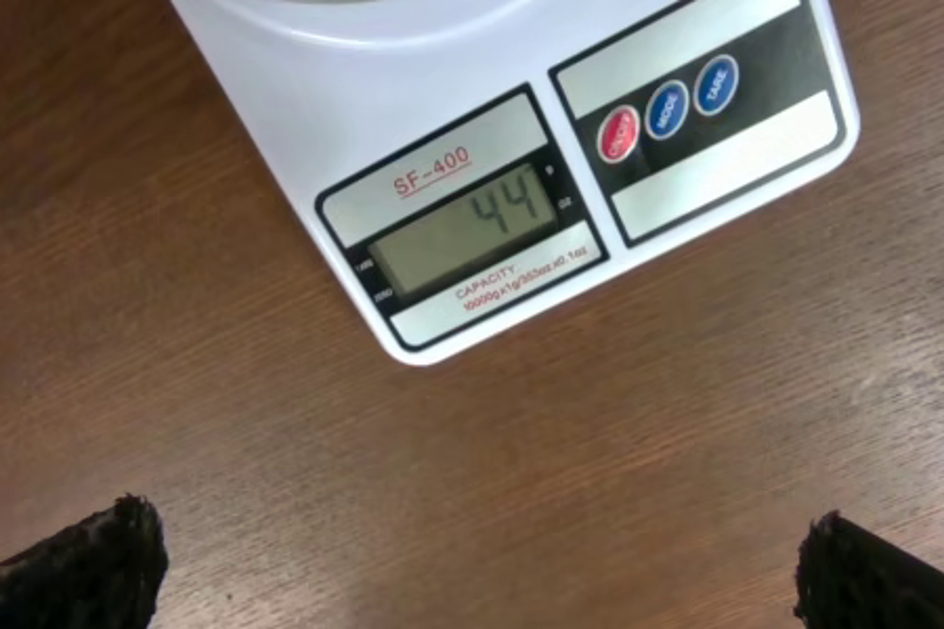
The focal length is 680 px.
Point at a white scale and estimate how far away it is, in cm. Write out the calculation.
Pixel: (523, 114)
Edge pixels: (259, 146), (850, 146)
Size in pixels = 850 − 259 = 591 px
Physical size ≈ 16.5 cm
Distance = focal length × physical size / size in pixels = 680 × 16.5 / 591 = 19.0 cm
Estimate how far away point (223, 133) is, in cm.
20.8
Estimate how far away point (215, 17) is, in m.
0.18
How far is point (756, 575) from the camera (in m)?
0.25
